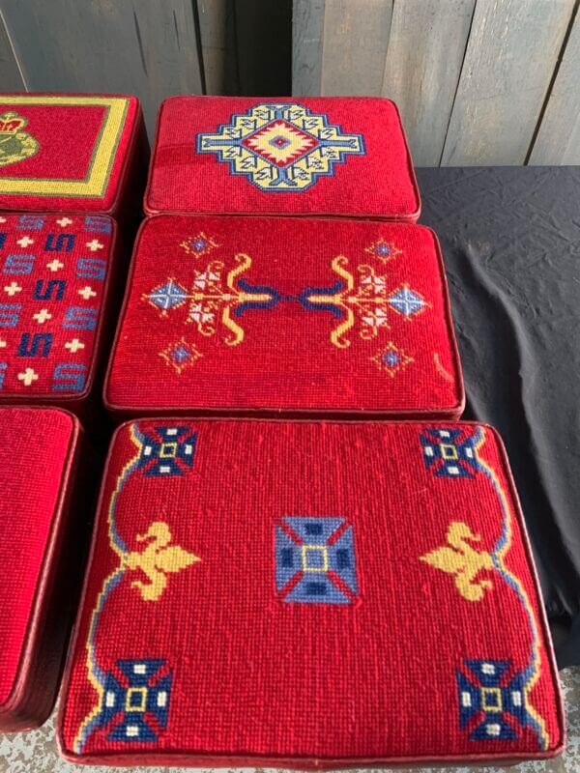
**Question:** Would you mind estimating how wide the hassock cushion near (310, 600) is?
**Answer:** 38.4 centimetres

**Question:** Please tell me how long the red needlepoint cushion near (285, 320) is.
**Answer:** 35.1 centimetres

**Question:** Please tell me the depth of the red needlepoint cushion near (285, 320) as seen from the camera.
**Answer:** 83.5 centimetres

